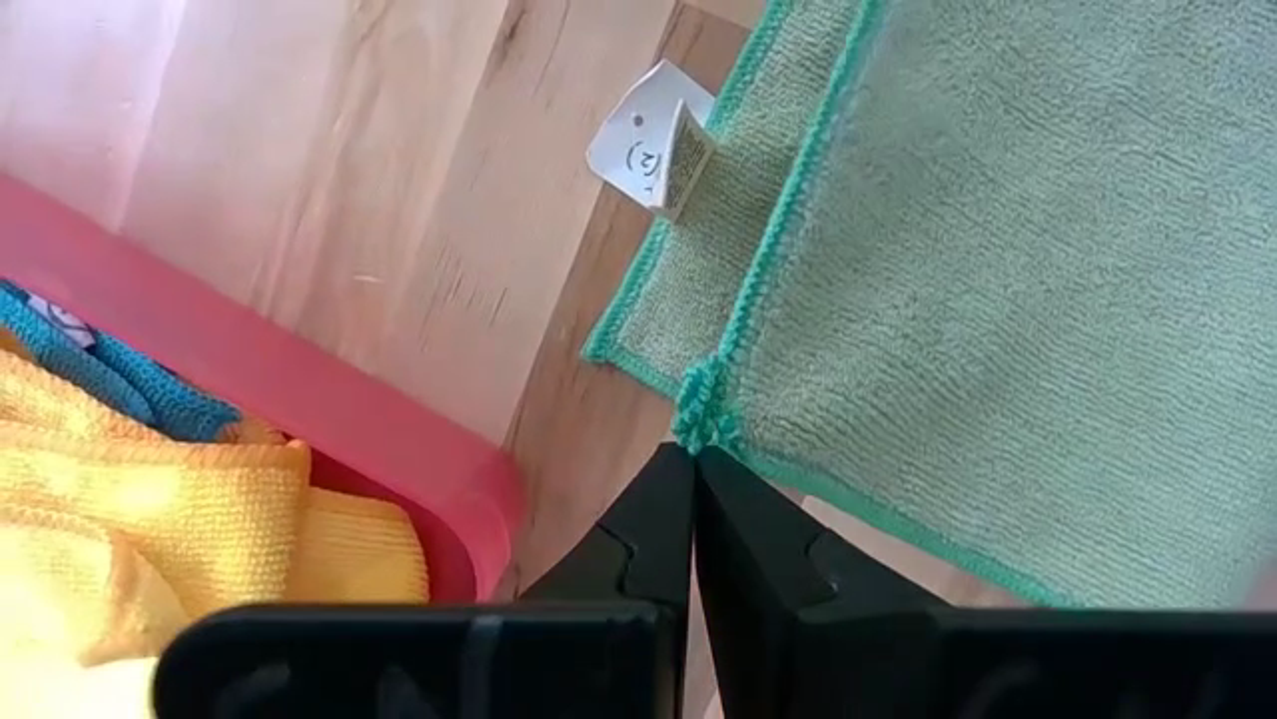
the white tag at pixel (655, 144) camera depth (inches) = 7.2
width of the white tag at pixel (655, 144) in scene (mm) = 30
